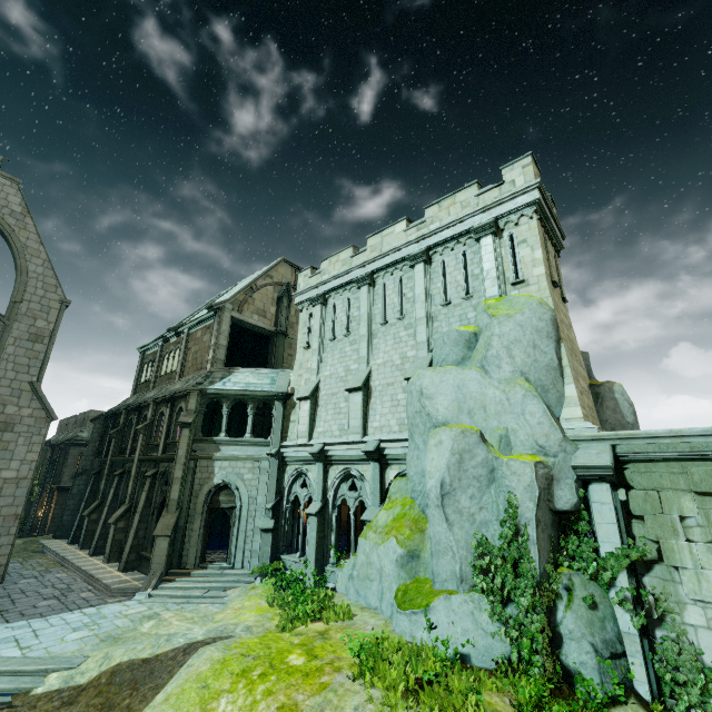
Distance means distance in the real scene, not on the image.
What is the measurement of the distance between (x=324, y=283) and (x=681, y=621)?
60.2 ft

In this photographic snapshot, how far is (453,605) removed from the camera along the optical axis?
872 centimetres

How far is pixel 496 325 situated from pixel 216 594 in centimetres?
1559

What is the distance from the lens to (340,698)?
6828 mm

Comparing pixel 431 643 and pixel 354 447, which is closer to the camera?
pixel 431 643

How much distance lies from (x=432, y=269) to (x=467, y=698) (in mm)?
13847

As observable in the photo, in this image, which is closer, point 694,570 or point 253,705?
point 253,705

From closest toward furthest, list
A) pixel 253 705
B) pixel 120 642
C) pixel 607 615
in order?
pixel 253 705 → pixel 607 615 → pixel 120 642

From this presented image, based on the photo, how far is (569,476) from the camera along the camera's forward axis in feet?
31.0

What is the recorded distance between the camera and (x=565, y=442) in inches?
384

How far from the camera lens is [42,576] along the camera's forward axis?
17.5 m

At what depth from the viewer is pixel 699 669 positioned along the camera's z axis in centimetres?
757

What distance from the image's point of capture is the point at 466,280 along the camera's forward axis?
48.5ft

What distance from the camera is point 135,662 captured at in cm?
901

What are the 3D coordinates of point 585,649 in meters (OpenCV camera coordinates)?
(5.07, 6.47, 7.86)

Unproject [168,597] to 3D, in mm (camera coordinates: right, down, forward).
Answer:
(-7808, 10078, 14828)

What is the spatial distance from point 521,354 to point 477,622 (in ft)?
24.0

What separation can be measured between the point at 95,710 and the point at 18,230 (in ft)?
73.2

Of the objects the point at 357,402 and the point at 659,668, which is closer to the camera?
the point at 659,668

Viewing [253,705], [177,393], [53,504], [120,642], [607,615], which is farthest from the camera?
[53,504]

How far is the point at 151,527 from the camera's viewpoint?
60.5ft

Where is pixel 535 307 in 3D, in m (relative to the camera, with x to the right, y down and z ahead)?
(5.84, -1.57, 11.57)

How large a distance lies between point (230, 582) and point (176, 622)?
11.4 feet
